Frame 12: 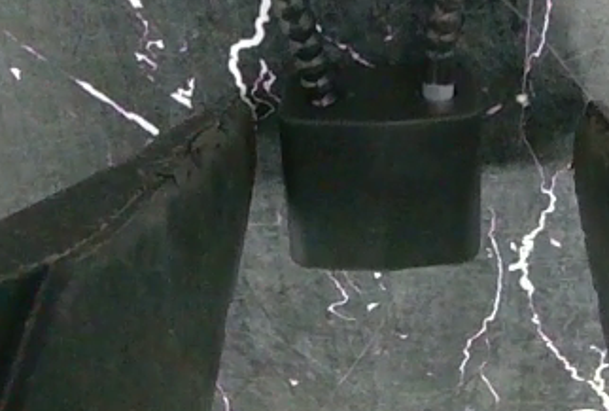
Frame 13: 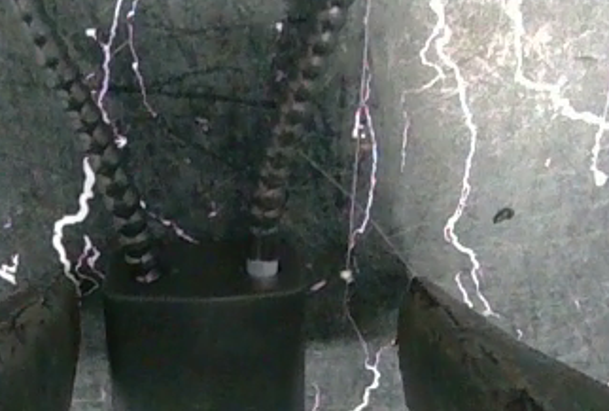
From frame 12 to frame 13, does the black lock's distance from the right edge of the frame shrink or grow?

grow

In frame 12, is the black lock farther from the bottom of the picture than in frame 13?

yes

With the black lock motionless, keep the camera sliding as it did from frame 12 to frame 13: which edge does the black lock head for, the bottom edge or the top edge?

the bottom edge

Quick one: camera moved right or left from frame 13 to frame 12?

left

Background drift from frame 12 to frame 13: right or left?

left

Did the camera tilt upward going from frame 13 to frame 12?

no

